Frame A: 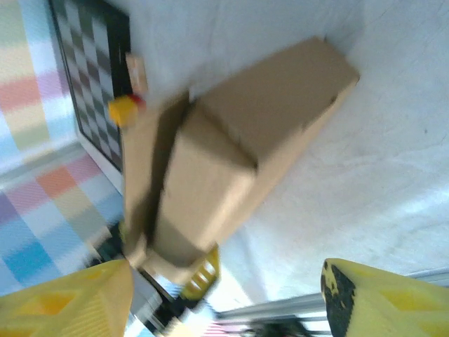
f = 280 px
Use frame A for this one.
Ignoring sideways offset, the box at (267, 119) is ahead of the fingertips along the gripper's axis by 9 cm.
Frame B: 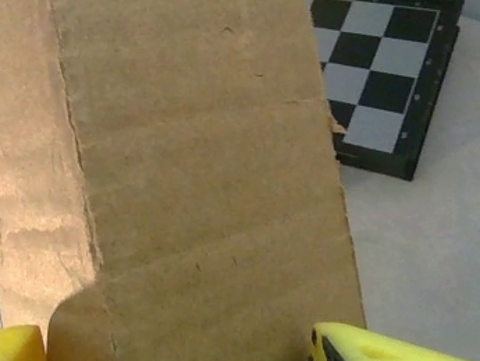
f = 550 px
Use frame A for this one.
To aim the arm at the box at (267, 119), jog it 3 cm right and 3 cm up.
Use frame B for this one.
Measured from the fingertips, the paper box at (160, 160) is 3 cm away.
